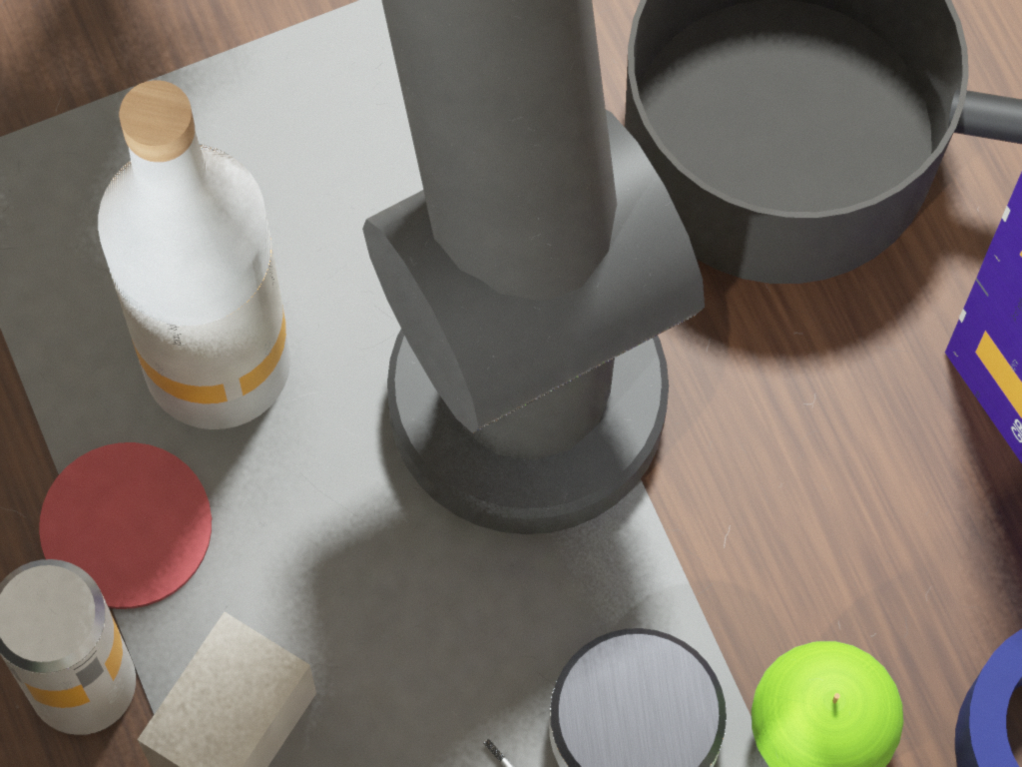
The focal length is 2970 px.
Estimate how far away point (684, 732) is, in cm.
142.4
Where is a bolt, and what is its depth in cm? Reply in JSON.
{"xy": [497, 753], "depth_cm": 145.0}
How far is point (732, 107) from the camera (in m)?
1.57
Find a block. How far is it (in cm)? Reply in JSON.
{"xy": [230, 703], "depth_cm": 140.4}
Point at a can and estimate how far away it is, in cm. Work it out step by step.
Position in the image: (65, 647)
Edges: (11, 671), (115, 623)
Apparent size = √((115 - 11)² + (671 - 623)²) = 115 px
Physical size ≈ 5.3 cm
Depth = focal length × physical size / apparent size = 2970 × 5.3 / 115 = 136.9 cm
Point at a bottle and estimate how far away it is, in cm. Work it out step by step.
Position in the image: (194, 267)
Edges: (110, 270), (269, 238)
Apparent size = √((269 - 110)² + (270 - 238)²) = 162 px
Physical size ≈ 7.3 cm
Depth = focal length × physical size / apparent size = 2970 × 7.3 / 162 = 133.8 cm
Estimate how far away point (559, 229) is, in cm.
124.7
